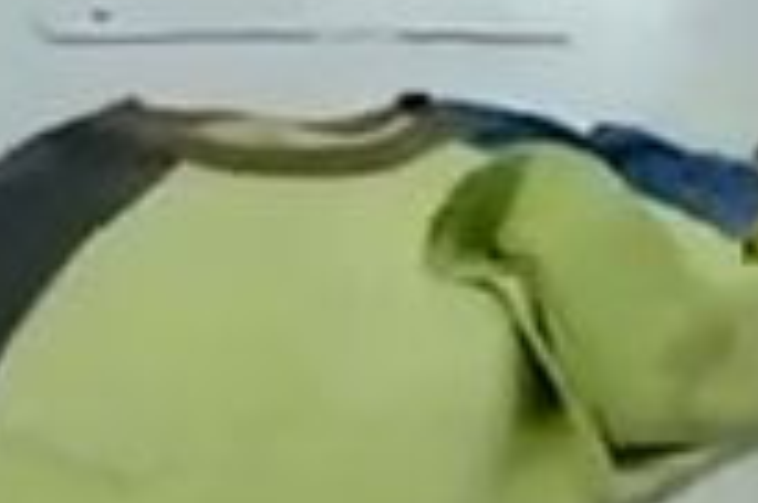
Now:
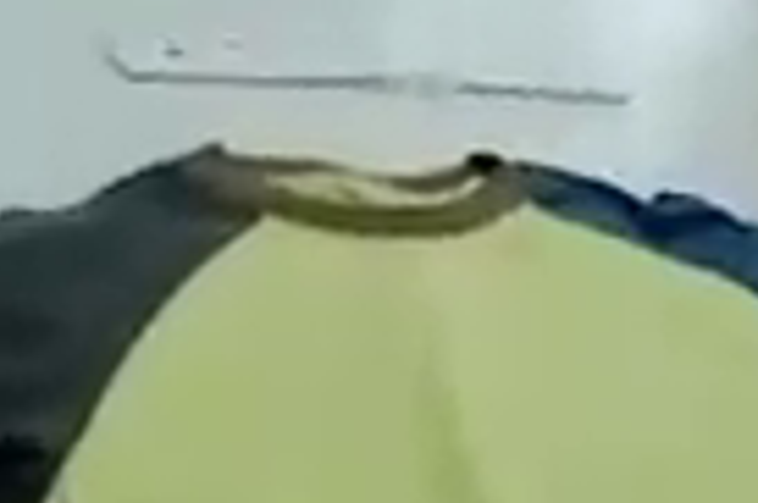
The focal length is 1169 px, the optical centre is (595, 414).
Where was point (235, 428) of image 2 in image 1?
[145, 372]
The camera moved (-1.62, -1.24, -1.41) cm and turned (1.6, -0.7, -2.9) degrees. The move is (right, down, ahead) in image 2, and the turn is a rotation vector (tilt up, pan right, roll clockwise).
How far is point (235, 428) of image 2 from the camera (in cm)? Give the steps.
Match in image 1: (145, 372)
Lens distortion: too large to triangulate
Depth ~ 30.3 cm
